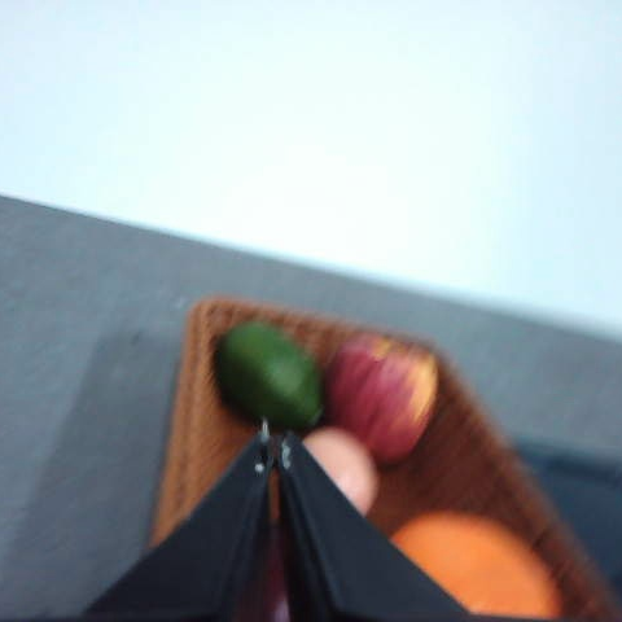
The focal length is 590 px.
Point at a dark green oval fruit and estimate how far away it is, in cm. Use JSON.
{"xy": [268, 375], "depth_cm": 36.9}
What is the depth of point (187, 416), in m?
0.289
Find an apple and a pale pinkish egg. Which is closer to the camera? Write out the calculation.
Apple: at (384, 391), depth ≈ 35.8 cm
Pale pinkish egg: at (347, 467), depth ≈ 31.2 cm
Comparison: 31.2 < 35.8
Answer: pale pinkish egg
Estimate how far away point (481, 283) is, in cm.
79.6
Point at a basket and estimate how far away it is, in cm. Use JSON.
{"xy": [191, 428], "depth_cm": 27.9}
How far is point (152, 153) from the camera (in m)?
0.672
